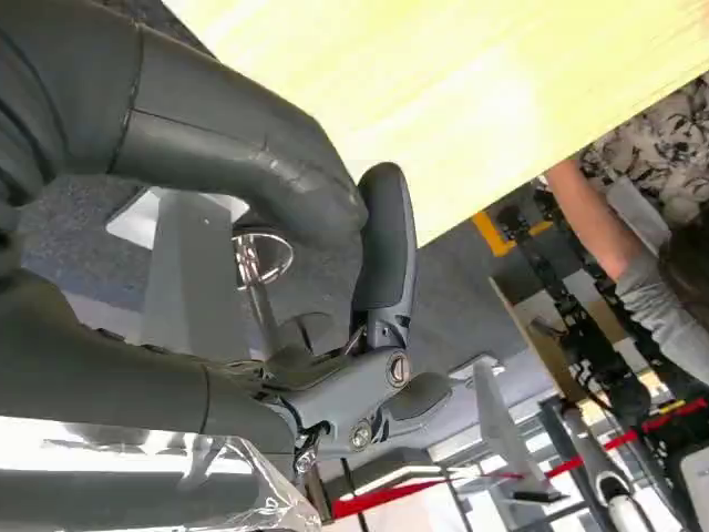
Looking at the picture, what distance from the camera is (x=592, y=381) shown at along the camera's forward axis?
1650 millimetres

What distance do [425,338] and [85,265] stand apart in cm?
174.2

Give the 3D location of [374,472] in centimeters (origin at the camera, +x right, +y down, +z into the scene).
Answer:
(17.7, 180.2, 415.8)

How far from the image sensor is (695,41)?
0.468 meters

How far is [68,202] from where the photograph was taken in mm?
1226

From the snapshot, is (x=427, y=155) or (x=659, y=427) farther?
(x=659, y=427)

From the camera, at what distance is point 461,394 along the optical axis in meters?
3.566

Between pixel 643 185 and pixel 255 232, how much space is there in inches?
43.09

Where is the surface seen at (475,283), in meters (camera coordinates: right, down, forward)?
(0.584, 0.083, 2.318)

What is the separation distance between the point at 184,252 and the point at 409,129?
849 millimetres

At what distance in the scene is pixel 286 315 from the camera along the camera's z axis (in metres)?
1.991

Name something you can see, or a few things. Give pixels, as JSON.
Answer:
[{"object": "clear sleeve", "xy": [133, 482]}]

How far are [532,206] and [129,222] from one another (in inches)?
56.16

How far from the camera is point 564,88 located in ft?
1.514

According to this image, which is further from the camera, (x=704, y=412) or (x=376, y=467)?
(x=376, y=467)

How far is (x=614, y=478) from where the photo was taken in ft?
4.877

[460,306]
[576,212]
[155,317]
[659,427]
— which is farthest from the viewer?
[460,306]

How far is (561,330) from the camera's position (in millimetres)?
1738
